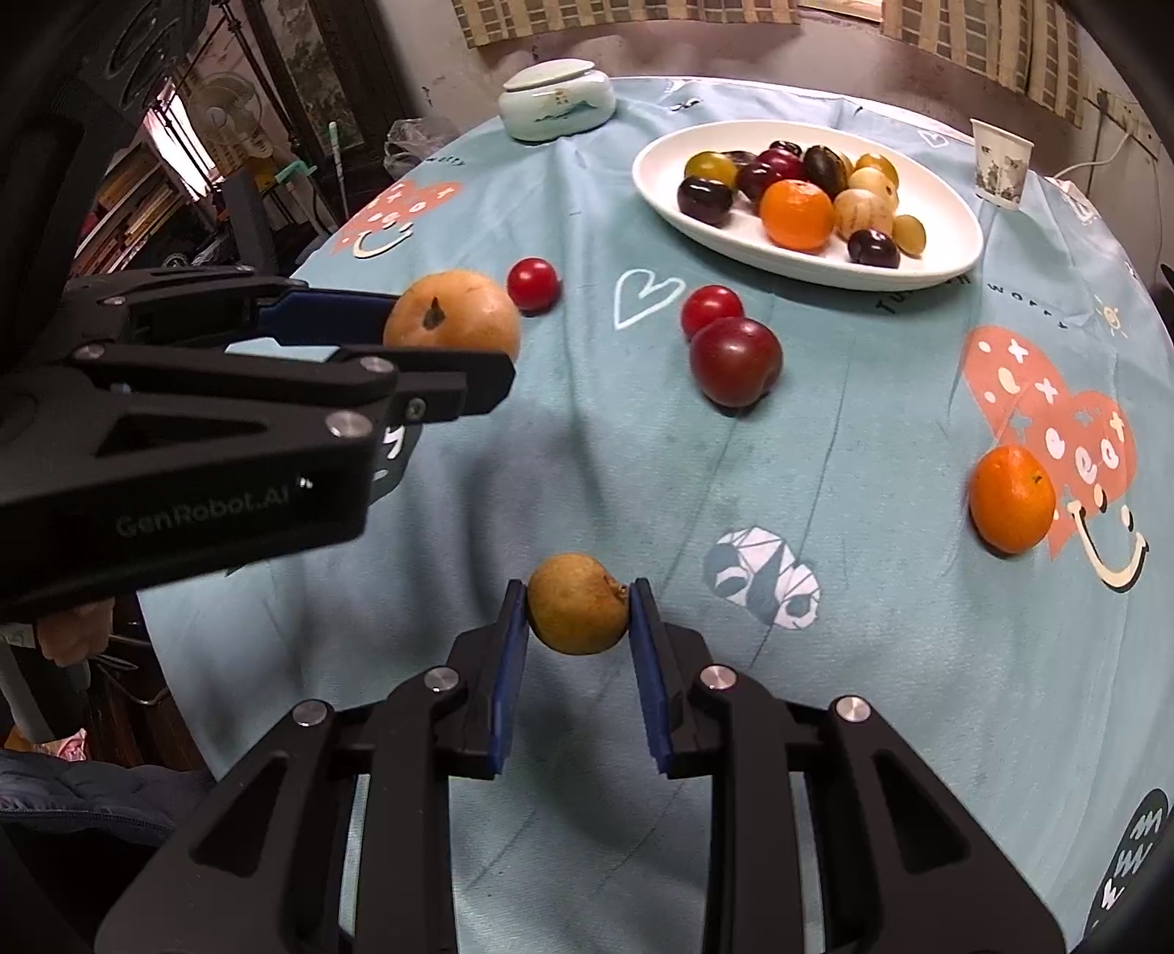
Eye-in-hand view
At what distance from the camera does the yellow-green round fruit seen at (577,604) appear? Roughly is fine.
Answer:
106 mm
Please tell me the depth of the white plate as seen from the camera. Roughly is fine.
Answer:
276 mm
Quick check: width of the yellow-green round fruit seen at (577,604)? Roughly is fine.
Answer:
25 mm
